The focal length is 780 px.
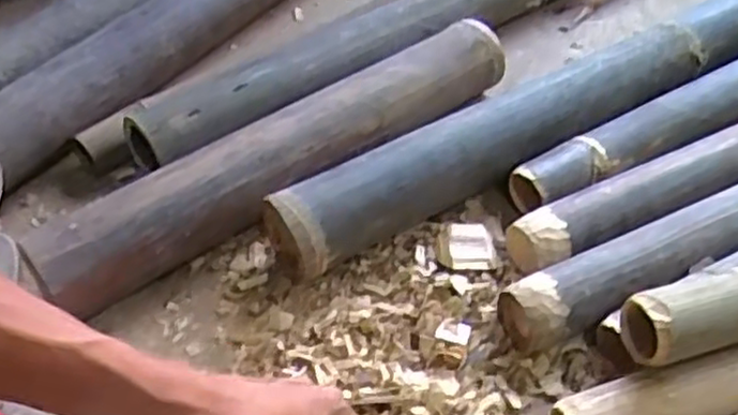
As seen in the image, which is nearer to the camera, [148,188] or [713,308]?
[713,308]

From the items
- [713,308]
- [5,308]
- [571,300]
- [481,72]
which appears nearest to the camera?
[5,308]

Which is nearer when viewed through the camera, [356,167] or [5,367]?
[5,367]

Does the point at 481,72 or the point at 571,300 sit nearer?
the point at 571,300

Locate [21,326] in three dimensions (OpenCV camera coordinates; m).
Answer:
(-0.147, 0.050, 0.344)

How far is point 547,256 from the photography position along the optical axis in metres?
0.636

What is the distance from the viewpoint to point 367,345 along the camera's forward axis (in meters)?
0.633

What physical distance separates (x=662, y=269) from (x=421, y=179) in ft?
0.698

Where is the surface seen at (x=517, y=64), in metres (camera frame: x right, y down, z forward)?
(0.163, -0.156, 0.844)

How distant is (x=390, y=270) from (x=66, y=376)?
358 millimetres

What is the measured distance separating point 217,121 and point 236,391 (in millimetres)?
383

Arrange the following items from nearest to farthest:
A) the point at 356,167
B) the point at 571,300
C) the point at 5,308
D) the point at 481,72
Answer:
the point at 5,308
the point at 571,300
the point at 356,167
the point at 481,72

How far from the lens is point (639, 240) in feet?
2.095

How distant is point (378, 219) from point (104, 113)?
309mm

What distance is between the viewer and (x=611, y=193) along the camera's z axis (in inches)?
26.37

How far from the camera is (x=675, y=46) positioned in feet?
2.468

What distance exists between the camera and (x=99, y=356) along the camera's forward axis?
1.178ft

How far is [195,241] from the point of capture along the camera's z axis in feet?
2.236

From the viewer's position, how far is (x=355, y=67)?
2.492 feet

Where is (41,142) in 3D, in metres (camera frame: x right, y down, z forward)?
(-0.316, -0.063, 0.775)

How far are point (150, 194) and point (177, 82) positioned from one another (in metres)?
0.189

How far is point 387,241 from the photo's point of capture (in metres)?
0.695

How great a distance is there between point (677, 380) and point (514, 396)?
122mm
